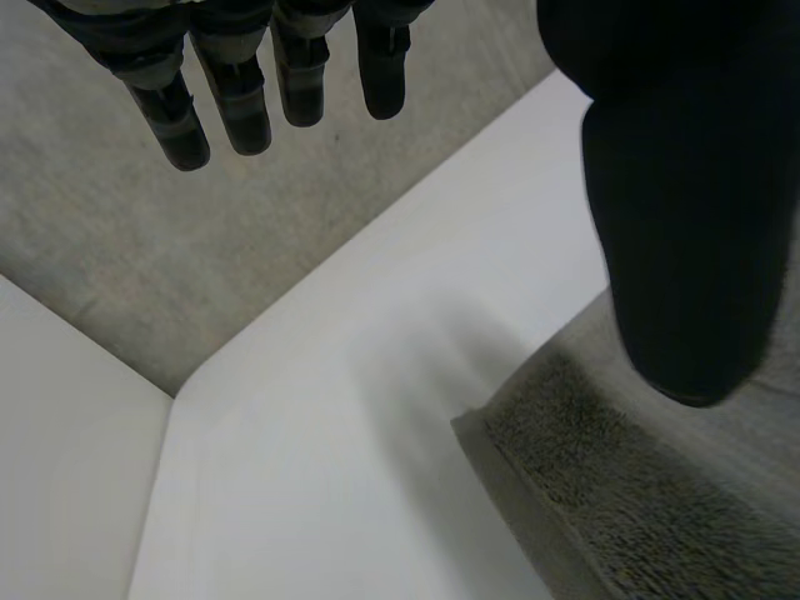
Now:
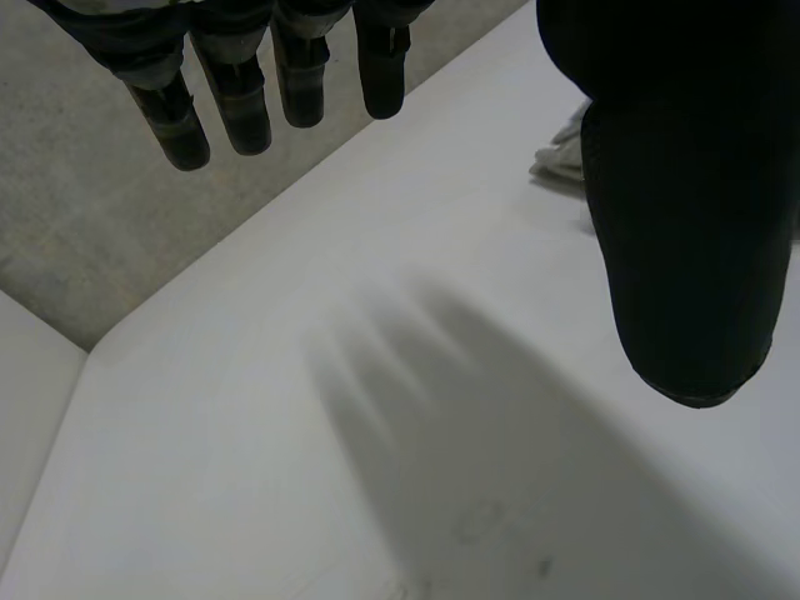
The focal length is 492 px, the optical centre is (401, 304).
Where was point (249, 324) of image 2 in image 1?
[360, 396]
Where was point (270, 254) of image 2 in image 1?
[372, 300]
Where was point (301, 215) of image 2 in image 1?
[403, 252]
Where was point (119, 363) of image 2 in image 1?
[209, 419]
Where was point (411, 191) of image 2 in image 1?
[551, 236]
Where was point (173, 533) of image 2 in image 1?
out of view
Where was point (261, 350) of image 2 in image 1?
[383, 440]
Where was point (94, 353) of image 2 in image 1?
[179, 396]
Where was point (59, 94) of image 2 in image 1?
[142, 127]
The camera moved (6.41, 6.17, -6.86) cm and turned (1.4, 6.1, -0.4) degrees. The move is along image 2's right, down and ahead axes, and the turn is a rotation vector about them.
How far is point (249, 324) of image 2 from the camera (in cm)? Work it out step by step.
Match in image 1: (360, 396)
Lens distortion: small
Corrected for the turn = (360, 396) rotated by (-1.4, -6.1, 0.4) degrees = (306, 409)
Disparity in y = 409 - 324 = 85 px
Pixels from centre = 409 - 304 = 105 px
Depth = (focal length * move down - pixels from centre * move ahead) / disparity = (492 * 6.17 - 105 * (-6.86)) / 85 = (3035.64 - (-720.3)) / 85 = 3755.94 / 85 = 44.2 cm
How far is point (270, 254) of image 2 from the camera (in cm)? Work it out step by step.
Match in image 1: (372, 300)
Lens distortion: small
Corrected for the turn = (372, 300) rotated by (-1.4, -6.1, 0.4) degrees = (319, 312)
Disparity in y = 312 - 254 = 58 px
Pixels from centre = 312 - 304 = 8 px
Depth = (focal length * move down - pixels from centre * move ahead) / disparity = (492 * 6.17 - 8 * (-6.86)) / 58 = (3035.64 - (-54.88)) / 58 = 3090.52 / 58 = 53.3 cm
